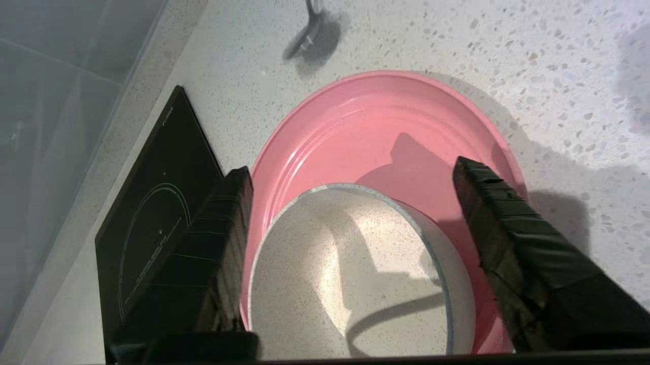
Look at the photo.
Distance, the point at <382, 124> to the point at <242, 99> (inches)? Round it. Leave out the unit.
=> 8
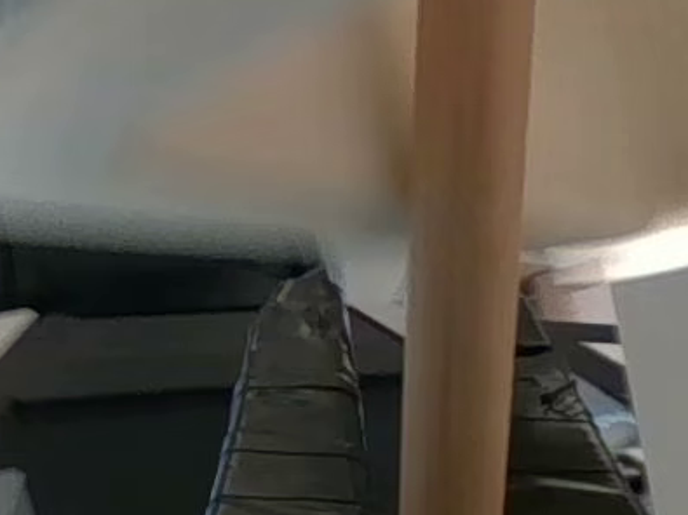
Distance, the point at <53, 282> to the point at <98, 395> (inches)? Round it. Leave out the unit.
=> 2
